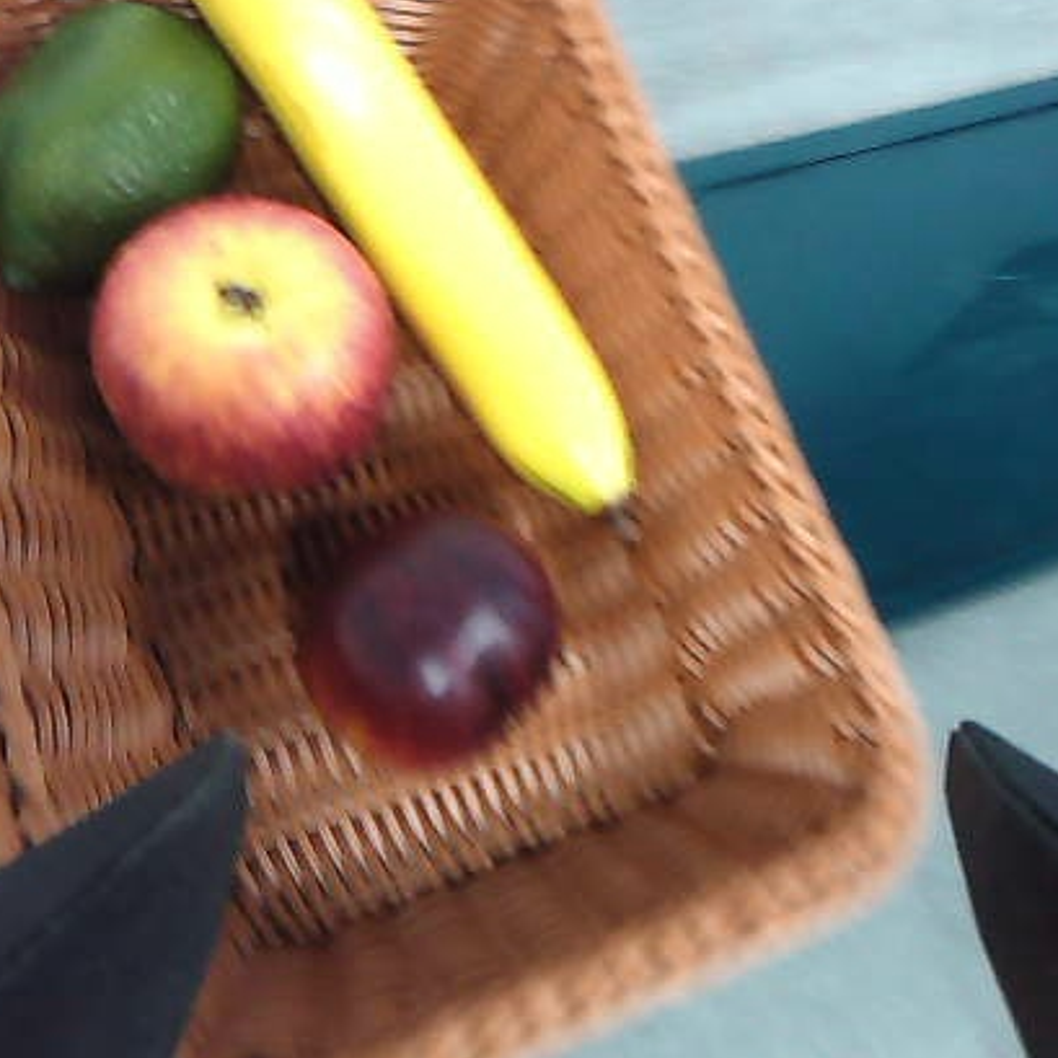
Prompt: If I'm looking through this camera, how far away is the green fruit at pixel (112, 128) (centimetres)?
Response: Roughly 28.4 centimetres.

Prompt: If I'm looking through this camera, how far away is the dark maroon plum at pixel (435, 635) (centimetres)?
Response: Roughly 25.3 centimetres.

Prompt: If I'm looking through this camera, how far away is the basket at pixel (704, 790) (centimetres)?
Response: Roughly 30.6 centimetres.

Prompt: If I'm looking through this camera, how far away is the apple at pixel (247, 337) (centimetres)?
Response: Roughly 25.9 centimetres.

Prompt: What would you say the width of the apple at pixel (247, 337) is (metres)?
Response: Around 0.068 metres, I'd say.

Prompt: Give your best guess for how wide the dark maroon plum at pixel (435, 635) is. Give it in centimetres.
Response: Maybe 5.7 centimetres.

